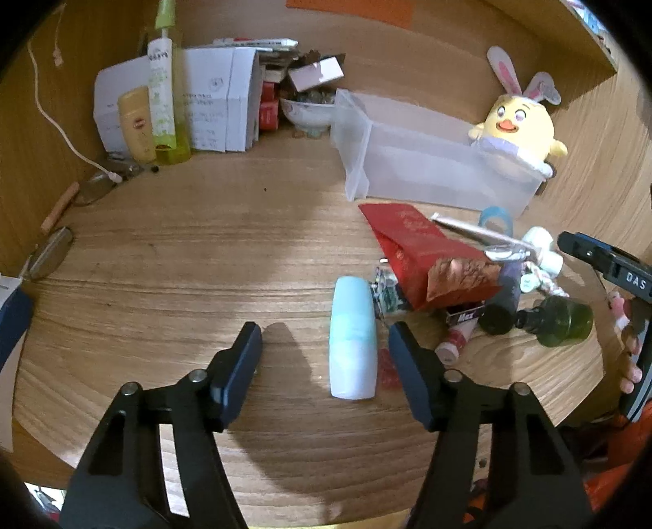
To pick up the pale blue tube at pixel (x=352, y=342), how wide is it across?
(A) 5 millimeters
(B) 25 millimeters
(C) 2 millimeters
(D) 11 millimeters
(B)
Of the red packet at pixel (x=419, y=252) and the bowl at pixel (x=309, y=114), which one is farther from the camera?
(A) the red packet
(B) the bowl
(B)
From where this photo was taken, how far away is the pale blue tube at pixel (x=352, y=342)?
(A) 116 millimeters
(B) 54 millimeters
(A)
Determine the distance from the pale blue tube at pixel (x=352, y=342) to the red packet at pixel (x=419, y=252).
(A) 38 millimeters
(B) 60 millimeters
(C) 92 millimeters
(B)
